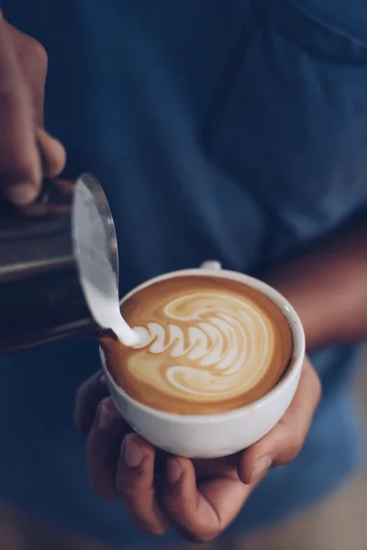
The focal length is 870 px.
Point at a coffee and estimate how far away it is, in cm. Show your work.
Location: (201, 345)
Edge pixels: (105, 354), (291, 337)
Apparent size = √((291 − 105)² + (354 − 337)²) = 187 px
Actual size ≈ 9.7 cm
Depth = focal length × actual size ÷ apparent size = 870 × 9.7 ÷ 187 = 45.1 cm
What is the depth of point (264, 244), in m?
0.58
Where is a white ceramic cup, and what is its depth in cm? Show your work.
Location: (221, 423)
Edge pixels: (162, 447), (293, 308)
Apparent size = √((293 − 162)² + (447 − 308)²) = 191 px
Actual size ≈ 9.1 cm
Depth = focal length × actual size ÷ apparent size = 870 × 9.1 ÷ 191 = 41.5 cm
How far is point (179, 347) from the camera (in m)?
0.45
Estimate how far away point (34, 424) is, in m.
0.65
